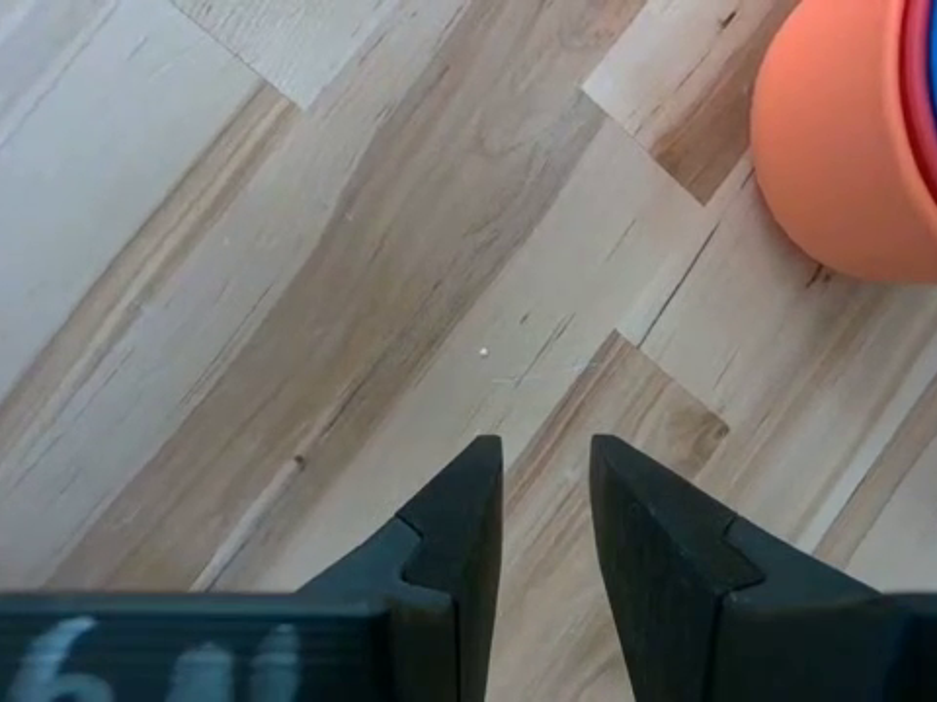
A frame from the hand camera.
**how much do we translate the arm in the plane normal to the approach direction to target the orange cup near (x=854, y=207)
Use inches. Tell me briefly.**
About 2.6 in to the right and 1.6 in up.

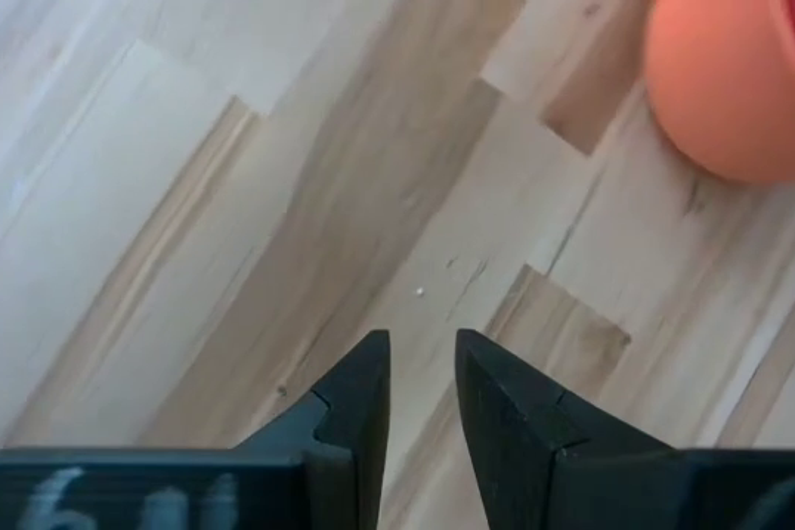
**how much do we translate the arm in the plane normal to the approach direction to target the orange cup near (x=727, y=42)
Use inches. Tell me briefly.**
About 2.7 in to the right and 2.7 in up.

